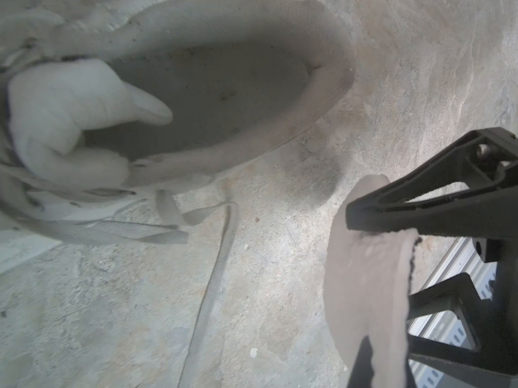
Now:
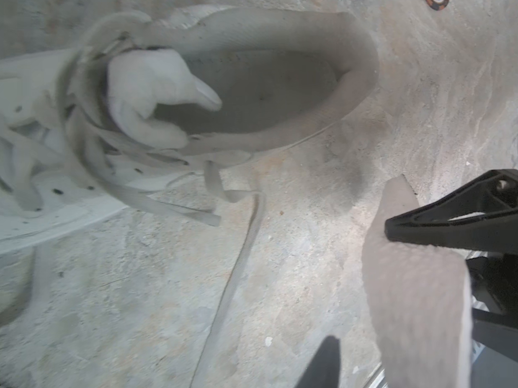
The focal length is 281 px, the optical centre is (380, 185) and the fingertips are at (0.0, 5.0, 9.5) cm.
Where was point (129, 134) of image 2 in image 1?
[44, 178]
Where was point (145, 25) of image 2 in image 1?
[57, 29]
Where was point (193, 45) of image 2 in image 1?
[125, 49]
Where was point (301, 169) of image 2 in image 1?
[275, 171]
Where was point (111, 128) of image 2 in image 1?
[23, 167]
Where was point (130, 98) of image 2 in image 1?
[40, 132]
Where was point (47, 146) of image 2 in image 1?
out of view
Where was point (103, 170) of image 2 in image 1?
[27, 209]
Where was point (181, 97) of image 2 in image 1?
[115, 117]
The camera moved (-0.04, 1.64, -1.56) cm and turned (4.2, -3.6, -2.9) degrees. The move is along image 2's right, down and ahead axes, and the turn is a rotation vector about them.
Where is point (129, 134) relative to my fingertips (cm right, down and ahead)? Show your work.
In image 1: (44, 178)
Lens distortion: small, but non-square pixels can throw off triangulation
Depth ≈ 11.5 cm
Right of the camera = (x − centre x) × depth / focal length = (129 − 380) × 11.5 / 281 = -10.3 cm
Down from the camera = (y − centre y) × depth / focal length = (134 − 185) × 11.5 / 281 = -2.1 cm
Offset = (right, down, depth) − fingertips = (-10.3, -2.1, 11.5) − (0.0, 5.0, 9.5) = (-10.3, -7.1, 2.0) cm
Is that point where the fingertips would close? no
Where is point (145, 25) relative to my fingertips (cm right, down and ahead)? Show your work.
In image 1: (57, 29)
Lens distortion: small
Without the rotation = (57, 29) rotated by (-4.2, 3.6, 2.9) degrees = (113, 50)
Shift in x = 113 − 145 = -32 px
Pixels from centre = 113 − 380 = -267 px
Depth = (focal length × move right − pixels from centre × move ahead) / shift = (281 × (-0.04) − (-267) × (-1.56)) / (-32) = (-11.24 − 416.52) / (-32) = -427.76 / (-32) = 13.4 cm
Right of the camera ≈ -11.2 cm
Down from the camera ≈ -7.2 cm
Offset = (right, down, depth) − fingertips = (-11.2, -7.2, 13.4) − (0.0, 5.0, 9.5) = (-11.2, -12.2, 3.9) cm
Is that point where the fingertips would close? no
